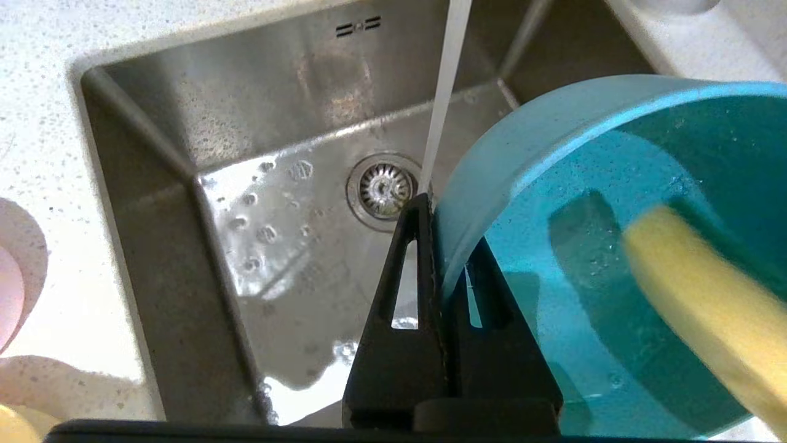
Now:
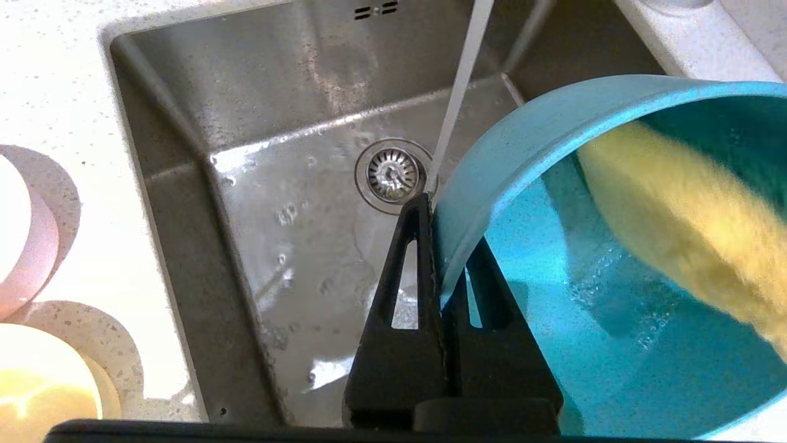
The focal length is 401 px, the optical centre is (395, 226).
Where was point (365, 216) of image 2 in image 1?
[357, 235]
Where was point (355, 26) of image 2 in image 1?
[338, 43]
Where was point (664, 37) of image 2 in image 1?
[664, 45]
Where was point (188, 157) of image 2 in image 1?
[174, 181]
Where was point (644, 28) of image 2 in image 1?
[642, 36]
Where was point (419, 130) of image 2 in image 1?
[410, 142]
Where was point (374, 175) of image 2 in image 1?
[366, 190]
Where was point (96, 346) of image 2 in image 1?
[64, 403]
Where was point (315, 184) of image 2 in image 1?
[305, 202]
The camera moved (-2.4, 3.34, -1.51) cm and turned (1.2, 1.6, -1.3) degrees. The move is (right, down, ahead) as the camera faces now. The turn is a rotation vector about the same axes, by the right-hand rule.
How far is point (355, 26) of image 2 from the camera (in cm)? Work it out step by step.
Match in image 1: (338, 43)
Lens distortion: small
Without the rotation = (338, 43) rotated by (-1.2, -1.6, 1.3) degrees = (331, 51)
Disparity in y = 51 − 26 = 25 px
Pixels from centre = 51 − 226 = -175 px
Depth = (focal length × move down − pixels from centre × move ahead) / disparity = (401 × 3.34 − (-175) × (-1.51)) / 25 = (1339.34 − 264.25) / 25 = 1075.09 / 25 = 43.0 cm
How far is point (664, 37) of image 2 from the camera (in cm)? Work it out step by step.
Match in image 1: (664, 45)
Lens distortion: small
Without the rotation = (664, 45) rotated by (-1.2, -1.6, 1.3) degrees = (650, 64)
Disparity in y = 64 − 37 = 27 px
Pixels from centre = 64 − 226 = -162 px
Depth = (focal length × move down − pixels from centre × move ahead) / disparity = (401 × 3.34 − (-162) × (-1.51)) / 27 = (1339.34 − 244.62) / 27 = 1094.72 / 27 = 40.5 cm
